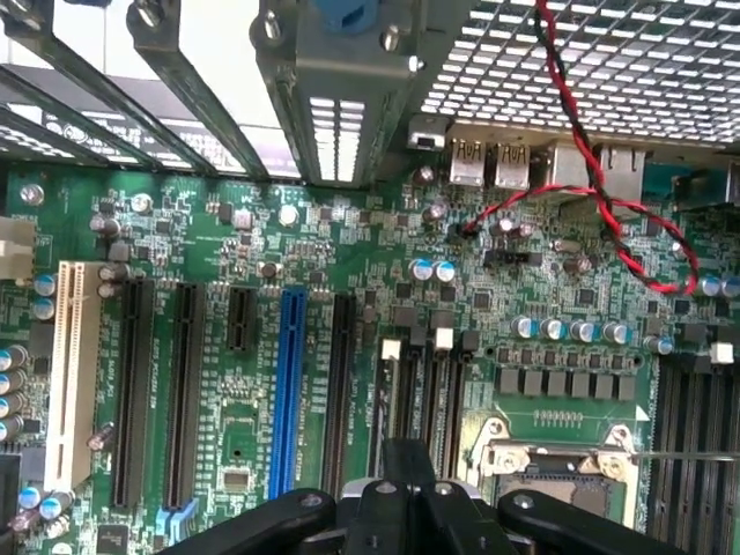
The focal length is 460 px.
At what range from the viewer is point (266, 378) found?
187mm

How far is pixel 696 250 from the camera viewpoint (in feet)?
0.65

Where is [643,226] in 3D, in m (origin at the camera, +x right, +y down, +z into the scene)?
(0.119, -0.025, 0.196)

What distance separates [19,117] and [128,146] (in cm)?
3.0

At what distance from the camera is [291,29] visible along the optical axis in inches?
2.95

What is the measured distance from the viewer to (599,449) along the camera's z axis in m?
0.19

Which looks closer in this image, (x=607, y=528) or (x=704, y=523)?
(x=607, y=528)

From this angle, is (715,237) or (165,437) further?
(715,237)

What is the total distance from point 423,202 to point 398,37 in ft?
0.38

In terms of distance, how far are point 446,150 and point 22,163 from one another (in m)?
0.17

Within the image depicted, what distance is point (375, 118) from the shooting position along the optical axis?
0.337ft

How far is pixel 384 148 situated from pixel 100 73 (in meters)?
0.07

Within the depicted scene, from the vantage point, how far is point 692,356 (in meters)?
0.18

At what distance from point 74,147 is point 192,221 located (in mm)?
47

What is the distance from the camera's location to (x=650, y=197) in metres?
0.20

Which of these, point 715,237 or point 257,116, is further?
point 715,237

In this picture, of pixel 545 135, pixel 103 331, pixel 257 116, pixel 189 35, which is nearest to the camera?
pixel 189 35

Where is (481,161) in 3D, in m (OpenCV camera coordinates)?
(0.043, -0.047, 0.175)

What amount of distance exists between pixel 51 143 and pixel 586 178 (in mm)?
186

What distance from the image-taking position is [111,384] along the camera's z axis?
182mm

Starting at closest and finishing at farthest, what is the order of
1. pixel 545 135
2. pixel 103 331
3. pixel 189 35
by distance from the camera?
pixel 189 35
pixel 545 135
pixel 103 331

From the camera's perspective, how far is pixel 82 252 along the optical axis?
0.590 feet

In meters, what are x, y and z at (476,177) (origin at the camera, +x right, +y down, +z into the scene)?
(0.041, -0.041, 0.175)
